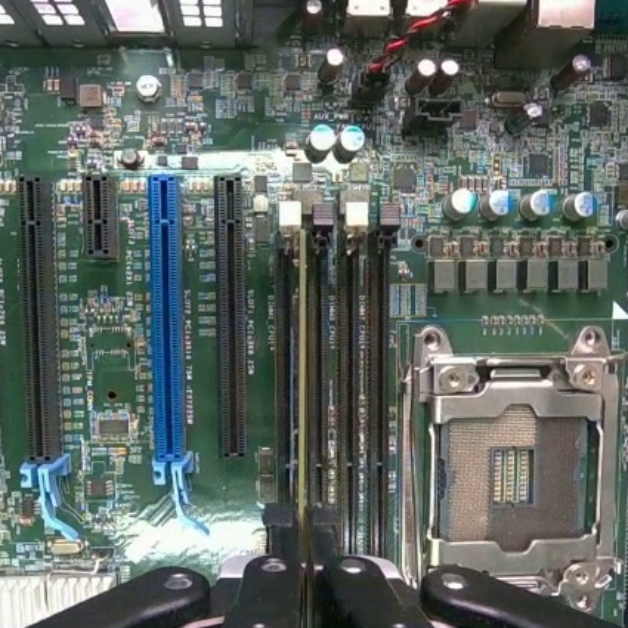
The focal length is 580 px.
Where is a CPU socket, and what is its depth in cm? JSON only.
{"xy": [522, 424], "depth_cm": 19.8}
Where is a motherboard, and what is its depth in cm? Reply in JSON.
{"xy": [237, 281], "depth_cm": 18.9}
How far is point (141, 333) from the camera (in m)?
0.19
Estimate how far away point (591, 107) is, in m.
0.20
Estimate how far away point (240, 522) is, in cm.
19.8
